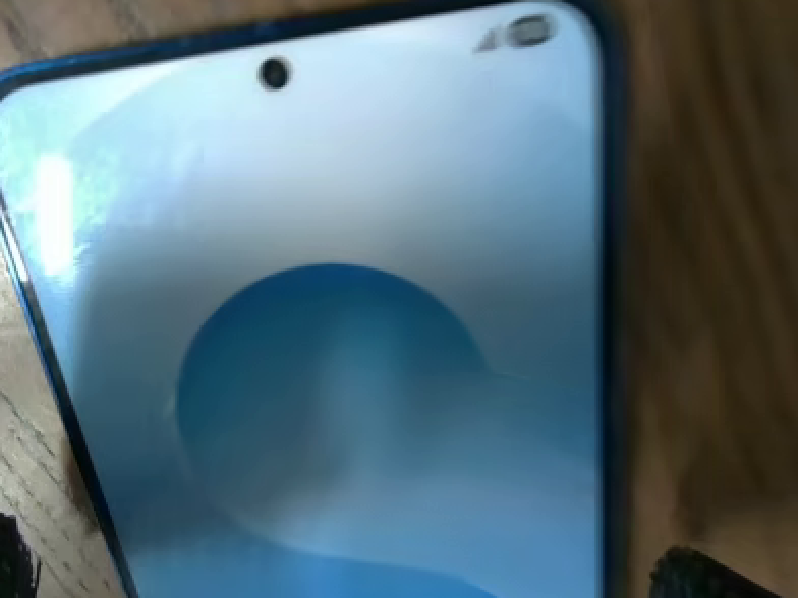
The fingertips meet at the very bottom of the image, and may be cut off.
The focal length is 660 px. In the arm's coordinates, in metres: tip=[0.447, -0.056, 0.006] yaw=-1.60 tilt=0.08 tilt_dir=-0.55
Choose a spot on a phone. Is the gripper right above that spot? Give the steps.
Phone: pixel (304, 206)
Where the gripper would land: (330, 543)
Gap right in the image: about -0.004 m
Gap up in the image: about 0.052 m
Image right, in the arm's axes = (cos(yaw), sin(yaw)) = (cos(-1.60), sin(-1.60)) = (-0.029, -1.000)
Image up, in the arm's axes = (-sin(yaw), cos(yaw)) = (1.000, -0.029)
Move = gap right * image right + gap up * image up = -0.004 * (-0.029, -1.000) + 0.052 * (1.000, -0.029) = (0.052, 0.002) m
Target = tip + move = (0.447, -0.056) + (0.052, 0.002) = (0.499, -0.054) m
Length of the move = sqrt(0.052^2 + 0.002^2) = 0.052 m
Lined up (within 0.02 m)? 0.052 >= 0.02, so no
